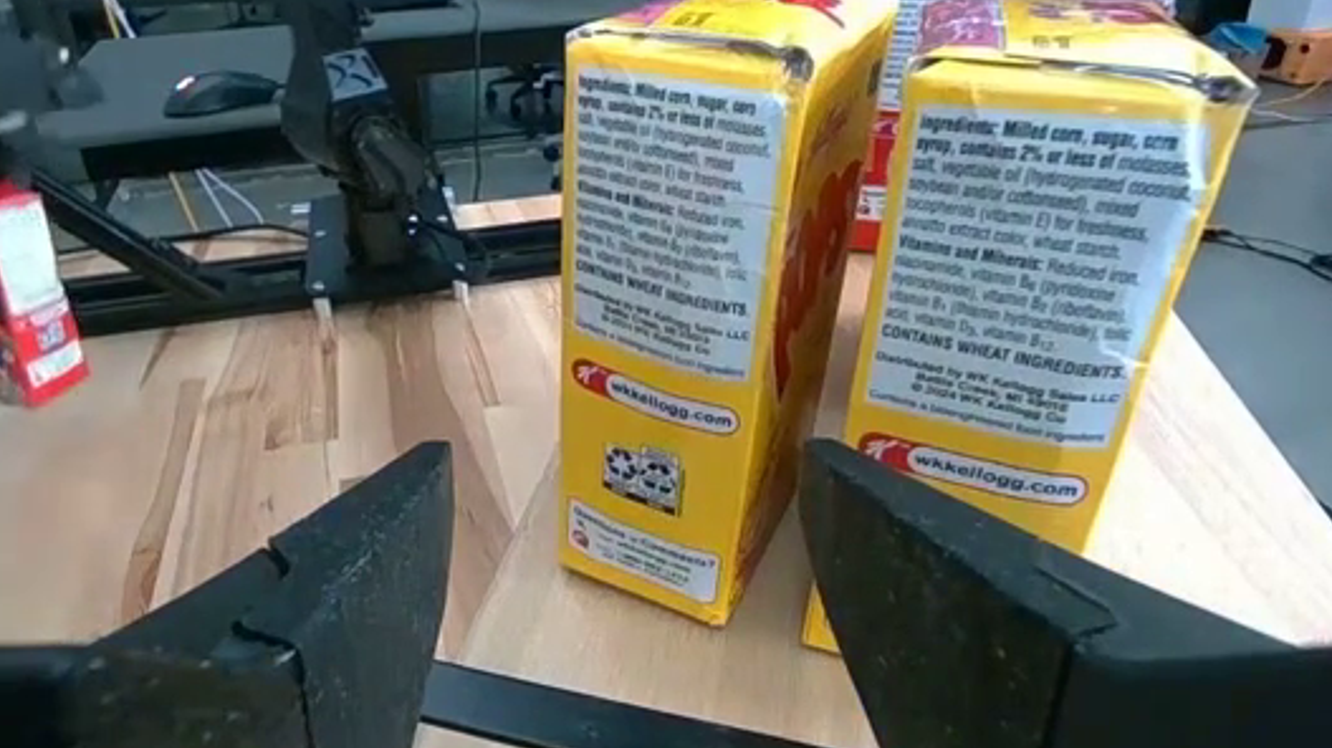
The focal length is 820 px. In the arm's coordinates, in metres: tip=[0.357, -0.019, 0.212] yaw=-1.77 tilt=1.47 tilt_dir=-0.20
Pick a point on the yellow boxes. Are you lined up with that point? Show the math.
Yellow boxes: pixel (708, 279)
Spot straight below the gripper: (637, 701)
Gap right in the image ≈ 0.015 m
Gap up in the image ≈ 0.041 m
Image right, in the arm's axes = (cos(yaw), sin(yaw)) = (cos(-1.77), sin(-1.77)) = (-0.198, -0.980)
Image up, in the arm's axes = (-sin(yaw), cos(yaw)) = (0.980, -0.198)
Move = gap right × image right + gap up × image up = 0.015 × (-0.198, -0.980) + 0.041 × (0.980, -0.198) = (0.037, -0.023) m
Target = tip + move = (0.357, -0.019) + (0.037, -0.023) = (0.394, -0.042) m
Length of the move = √(0.037² + (-0.023)²) = 0.044 m
Lined up (within 0.02 m)? 0.044 ≥ 0.02, so no
